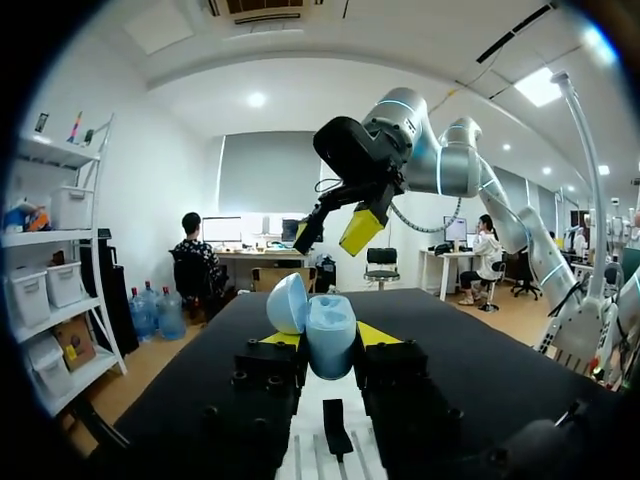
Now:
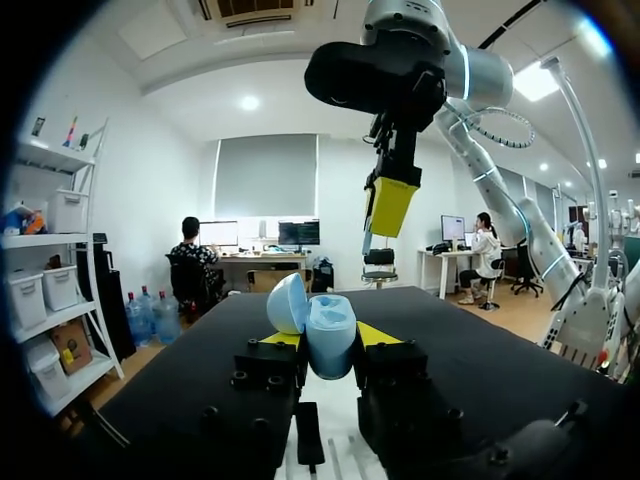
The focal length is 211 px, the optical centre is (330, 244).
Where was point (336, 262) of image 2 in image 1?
[339, 260]
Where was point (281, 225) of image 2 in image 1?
[284, 222]
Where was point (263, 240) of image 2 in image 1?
[266, 236]
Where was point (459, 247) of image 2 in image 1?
[461, 248]
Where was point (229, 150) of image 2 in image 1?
[234, 146]
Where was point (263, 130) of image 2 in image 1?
[268, 127]
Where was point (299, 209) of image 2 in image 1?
[303, 206]
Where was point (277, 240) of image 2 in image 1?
[280, 237]
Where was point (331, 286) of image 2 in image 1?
[333, 284]
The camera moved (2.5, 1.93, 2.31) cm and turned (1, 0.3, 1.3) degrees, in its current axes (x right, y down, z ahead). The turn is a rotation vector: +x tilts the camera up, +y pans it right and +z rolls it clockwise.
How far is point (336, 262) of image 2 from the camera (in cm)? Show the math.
Same point in image 1: (339, 260)
Lens distortion: small
Corrected for the turn = (339, 260) rotated by (-1, -0.3, -1.3) degrees = (338, 264)
Disparity in x = 338 - 336 = 2 px, too small to triangulate
Depth by eye: about 281.2 cm
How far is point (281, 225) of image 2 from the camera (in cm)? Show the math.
Same point in image 1: (284, 222)
Lens distortion: small
Corrected for the turn = (284, 222) rotated by (-1, -0.3, -1.3) degrees = (282, 227)
Disparity in y = 227 - 225 = 2 px, too small to triangulate
Depth by eye: about 262.0 cm
